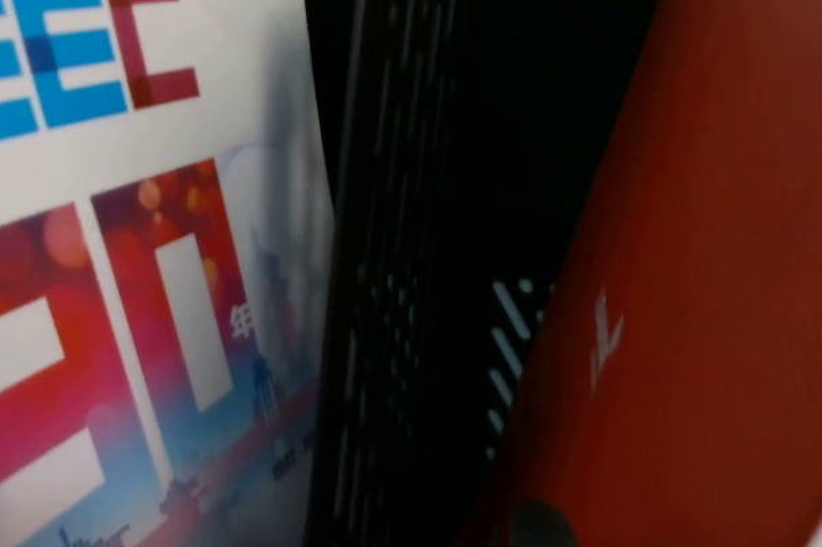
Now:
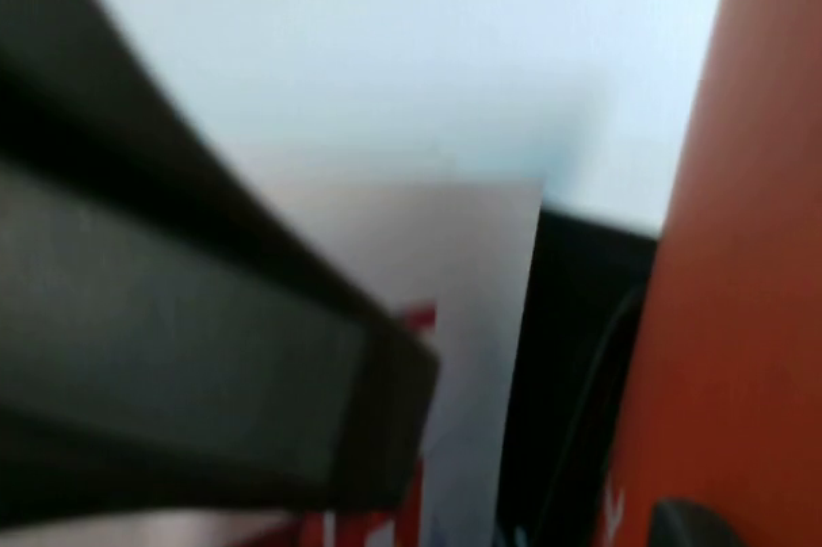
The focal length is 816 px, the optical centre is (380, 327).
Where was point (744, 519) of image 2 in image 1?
on the gripper
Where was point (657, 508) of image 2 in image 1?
on the gripper
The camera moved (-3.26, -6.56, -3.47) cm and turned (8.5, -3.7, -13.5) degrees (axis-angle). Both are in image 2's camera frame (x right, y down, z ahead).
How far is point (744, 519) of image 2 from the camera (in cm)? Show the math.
In image 1: it moves with the camera, so can't triangulate
Estimated depth ≈ 10.0 cm
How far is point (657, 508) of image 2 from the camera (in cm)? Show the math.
In image 1: it moves with the camera, so can't triangulate
Estimated depth ≈ 11.1 cm
